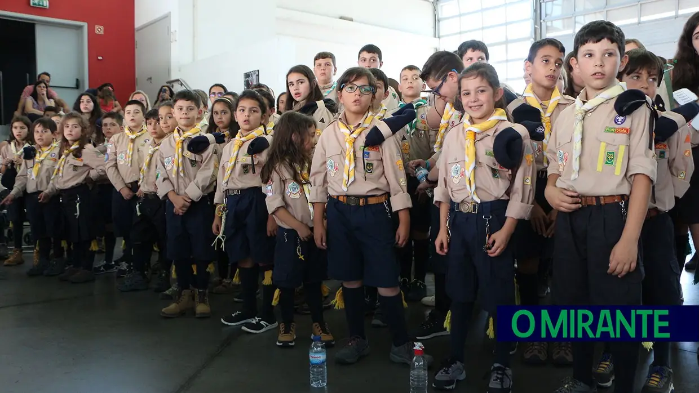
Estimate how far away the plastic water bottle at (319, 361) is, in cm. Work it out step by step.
Edge pixels: (317, 335), (318, 387)
Actual size ≈ 23.2 cm
Apparent size = √((318 − 317)² + (387 − 335)²) = 52 px
Focal length ≈ 550 px
Distance from the camera = focal length × actual size / apparent size = 550 × 23.2 / 52 = 245.4 cm
